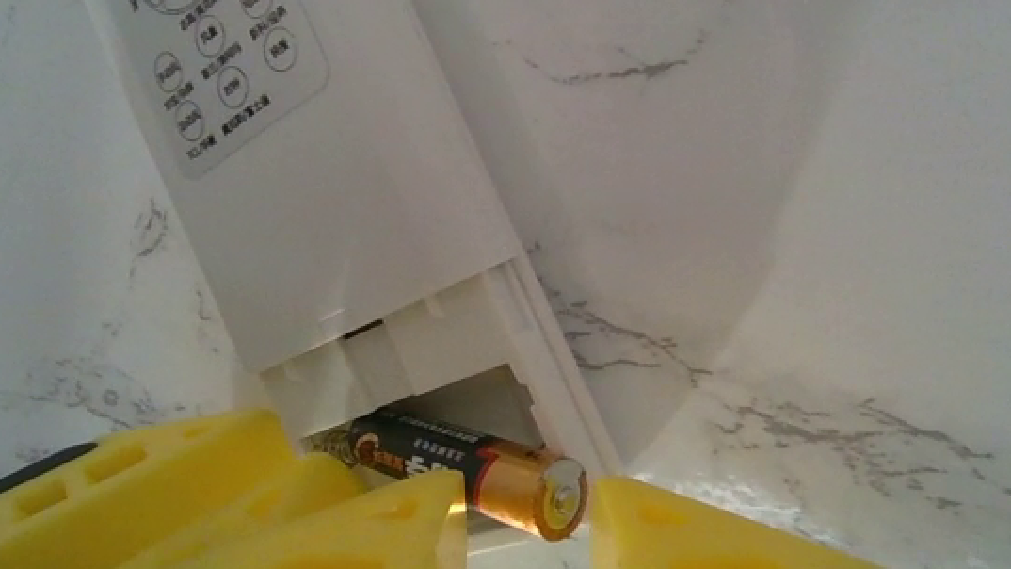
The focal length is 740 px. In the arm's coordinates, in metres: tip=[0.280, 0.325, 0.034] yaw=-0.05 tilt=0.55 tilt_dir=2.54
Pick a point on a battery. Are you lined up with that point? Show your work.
Battery: pixel (531, 490)
Going straight down, the gripper lands at: (545, 495)
Gap right in the image ≈ -0.002 m
Gap up in the image ≈ 0.001 m
Image right, in the arm's axes = (cos(yaw), sin(yaw)) = (cos(-0.05), sin(-0.05)) = (0.999, -0.050)
Image up, in the arm's axes = (-sin(yaw), cos(yaw)) = (0.050, 0.999)
Move = gap right × image right + gap up × image up = -0.002 × (0.999, -0.050) + 0.001 × (0.050, 0.999) = (-0.002, 0.001) m
Target = tip + move = (0.280, 0.325) + (-0.002, 0.001) = (0.278, 0.326) m
Distance to move = √((-0.002)² + 0.001²) = 0.002 m
Lined up (within 0.02 m)? 0.002 < 0.02, so yes
